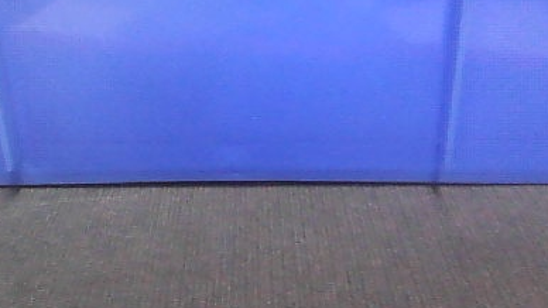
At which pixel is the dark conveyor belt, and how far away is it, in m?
(149, 291), 0.262 m
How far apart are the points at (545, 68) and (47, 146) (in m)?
0.221
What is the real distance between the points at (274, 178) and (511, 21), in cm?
12.5
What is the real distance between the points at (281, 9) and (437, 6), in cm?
6.3
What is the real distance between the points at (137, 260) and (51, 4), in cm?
10.9
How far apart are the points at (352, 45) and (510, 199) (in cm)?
10.3
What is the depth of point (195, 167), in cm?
31.8
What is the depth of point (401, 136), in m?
0.306
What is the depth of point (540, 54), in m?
0.293
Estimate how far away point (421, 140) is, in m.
0.307
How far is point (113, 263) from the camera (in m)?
0.277
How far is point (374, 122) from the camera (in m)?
0.303
